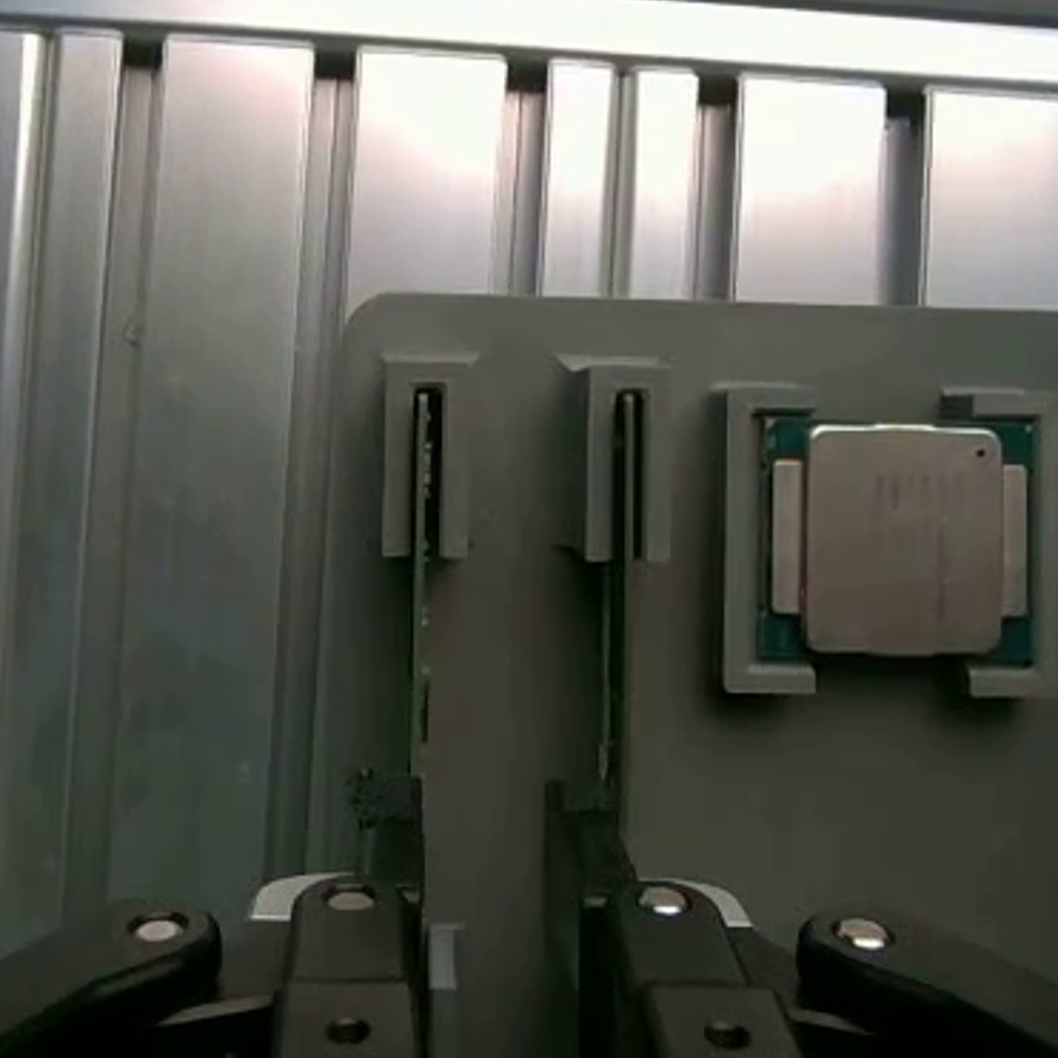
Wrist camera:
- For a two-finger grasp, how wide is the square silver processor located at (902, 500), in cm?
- 3.7 centimeters
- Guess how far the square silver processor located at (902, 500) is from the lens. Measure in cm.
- 20.9 centimeters
